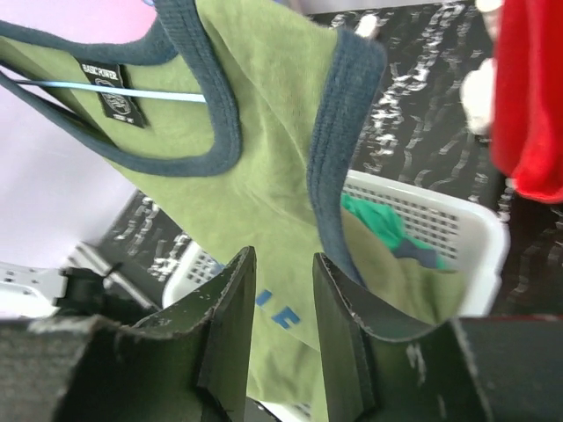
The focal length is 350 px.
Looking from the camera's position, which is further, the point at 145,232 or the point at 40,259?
the point at 40,259

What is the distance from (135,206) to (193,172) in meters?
0.645

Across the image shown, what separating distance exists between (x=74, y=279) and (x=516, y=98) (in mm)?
592

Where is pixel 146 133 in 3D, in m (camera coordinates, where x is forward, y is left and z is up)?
(0.223, 0.090, 0.053)

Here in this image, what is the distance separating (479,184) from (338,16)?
541 millimetres

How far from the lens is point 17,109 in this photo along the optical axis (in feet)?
2.182

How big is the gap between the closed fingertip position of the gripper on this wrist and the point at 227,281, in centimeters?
4.6

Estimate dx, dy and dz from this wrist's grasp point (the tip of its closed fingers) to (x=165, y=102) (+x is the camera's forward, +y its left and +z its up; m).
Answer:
(0.045, 0.066, 0.083)

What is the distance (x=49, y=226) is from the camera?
0.769 m

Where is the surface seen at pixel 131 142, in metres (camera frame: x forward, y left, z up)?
(0.236, 0.106, 0.049)

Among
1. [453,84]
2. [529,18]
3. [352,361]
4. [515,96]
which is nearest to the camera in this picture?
[352,361]

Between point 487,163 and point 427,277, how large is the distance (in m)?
0.214

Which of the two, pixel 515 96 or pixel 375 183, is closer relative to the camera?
pixel 515 96

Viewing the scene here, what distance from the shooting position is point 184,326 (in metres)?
0.073

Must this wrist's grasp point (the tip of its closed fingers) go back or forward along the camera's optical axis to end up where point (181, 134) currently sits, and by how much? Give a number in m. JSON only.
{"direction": "forward", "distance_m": 0.058}

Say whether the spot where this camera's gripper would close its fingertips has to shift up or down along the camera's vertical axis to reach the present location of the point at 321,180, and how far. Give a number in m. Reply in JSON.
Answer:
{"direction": "up", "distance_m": 0.033}

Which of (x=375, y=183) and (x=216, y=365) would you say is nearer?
(x=216, y=365)

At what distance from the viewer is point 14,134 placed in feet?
2.208

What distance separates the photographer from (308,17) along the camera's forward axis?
830 mm

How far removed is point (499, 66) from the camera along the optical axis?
0.263m

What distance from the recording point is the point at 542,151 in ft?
0.912

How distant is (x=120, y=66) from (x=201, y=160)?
0.067 m

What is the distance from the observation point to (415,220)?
0.393m

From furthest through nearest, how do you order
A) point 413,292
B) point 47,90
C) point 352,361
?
point 413,292 → point 47,90 → point 352,361

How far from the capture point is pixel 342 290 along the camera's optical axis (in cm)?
9.8

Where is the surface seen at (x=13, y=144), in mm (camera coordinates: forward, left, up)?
(678, 540, 140)

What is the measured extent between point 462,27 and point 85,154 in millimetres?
803
